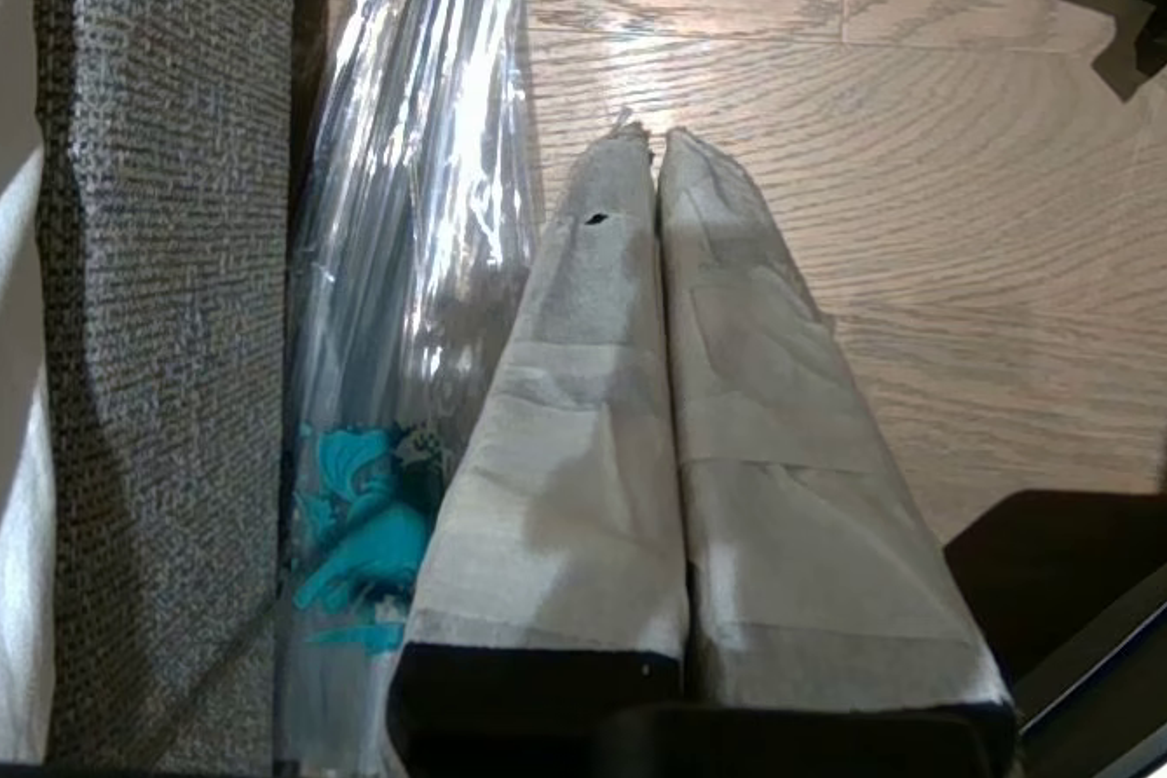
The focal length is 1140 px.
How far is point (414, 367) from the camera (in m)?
0.51
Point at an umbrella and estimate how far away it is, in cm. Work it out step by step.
Location: (429, 103)
Endpoints: (308, 161), (536, 202)
Span in pixels = √((536 − 308)² + (202 − 161)²) = 232 px
Actual span ≈ 11.2 cm
Distance = focal length × actual span / span in pixels = 1140 × 11.2 / 232 = 55.0 cm
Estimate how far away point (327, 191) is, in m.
0.53
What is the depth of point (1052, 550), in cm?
58.4
